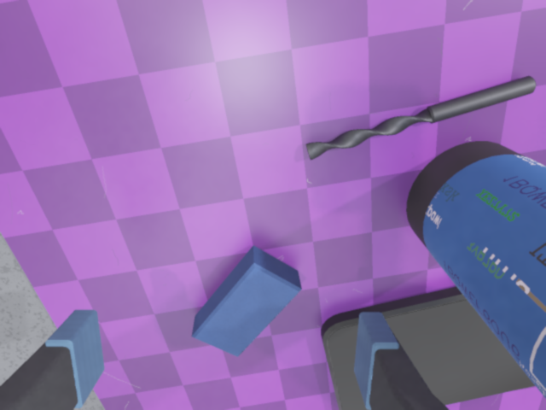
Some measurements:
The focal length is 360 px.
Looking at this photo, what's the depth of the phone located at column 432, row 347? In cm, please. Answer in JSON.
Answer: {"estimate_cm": 16.5}
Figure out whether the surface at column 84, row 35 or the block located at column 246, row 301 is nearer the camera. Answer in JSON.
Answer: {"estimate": "surface at column 84, row 35"}
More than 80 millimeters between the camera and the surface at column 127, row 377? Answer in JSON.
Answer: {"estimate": true}
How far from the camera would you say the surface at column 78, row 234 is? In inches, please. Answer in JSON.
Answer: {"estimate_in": 5.3}
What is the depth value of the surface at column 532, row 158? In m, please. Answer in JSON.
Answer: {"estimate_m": 0.134}
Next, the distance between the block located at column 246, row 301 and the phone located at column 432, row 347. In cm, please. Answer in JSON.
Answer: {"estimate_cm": 9.2}
